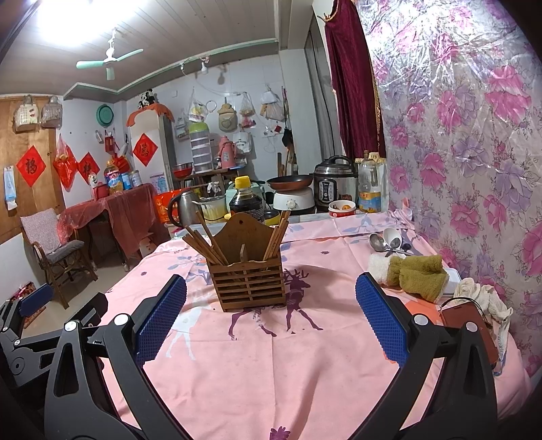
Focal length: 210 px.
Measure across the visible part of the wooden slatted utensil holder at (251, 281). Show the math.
Actual size ≈ 19.8 cm
Edges: (245, 307), (248, 214)
Size in the image = √((248 − 245)² + (307 − 214)²) = 93 px
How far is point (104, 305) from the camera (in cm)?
11.7
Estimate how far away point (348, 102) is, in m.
1.036
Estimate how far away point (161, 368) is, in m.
0.256
